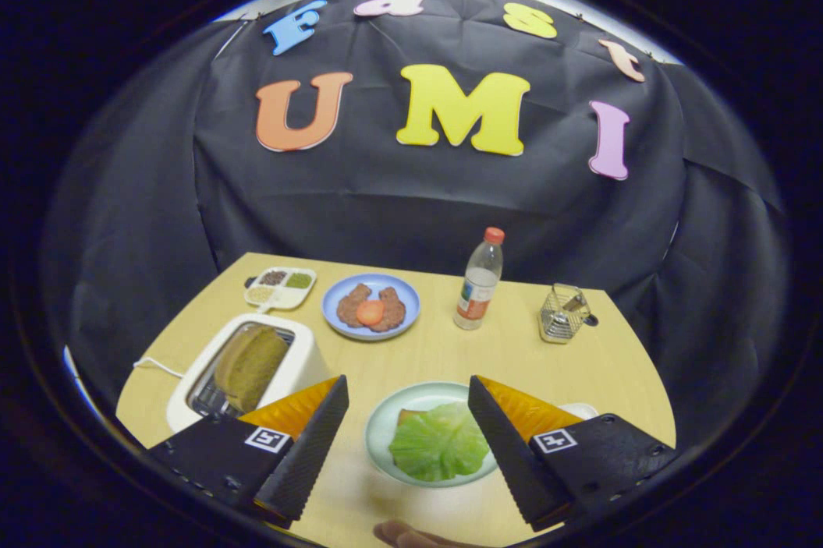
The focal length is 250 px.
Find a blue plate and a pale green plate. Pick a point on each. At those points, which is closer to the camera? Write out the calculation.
Blue plate: at (377, 281), depth: about 58.6 cm
Pale green plate: at (426, 394), depth: about 33.4 cm
Depths: 33.4 < 58.6
Closer: pale green plate
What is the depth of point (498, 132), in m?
0.56
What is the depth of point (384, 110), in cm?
54.9
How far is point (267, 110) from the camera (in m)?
0.52
